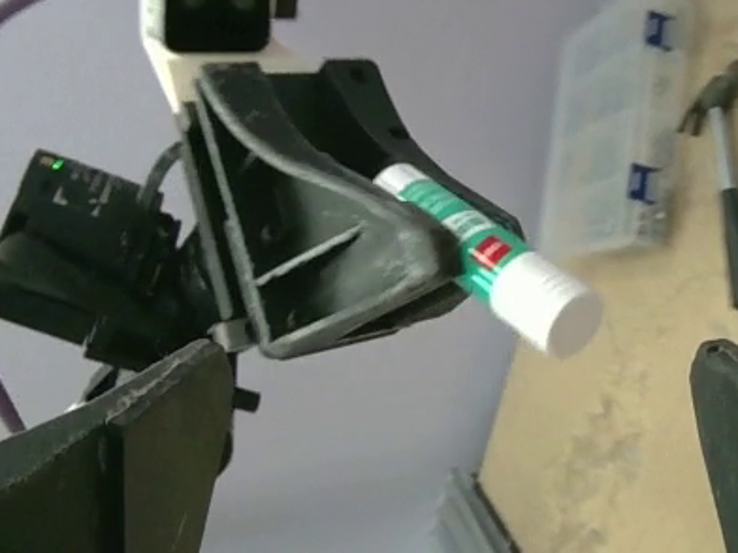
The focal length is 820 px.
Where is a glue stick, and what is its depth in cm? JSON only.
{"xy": [541, 301], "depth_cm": 19.4}
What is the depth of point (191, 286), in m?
0.33
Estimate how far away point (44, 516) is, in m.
0.08
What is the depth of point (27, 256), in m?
0.31
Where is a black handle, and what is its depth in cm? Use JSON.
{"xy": [735, 217], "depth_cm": 51.6}
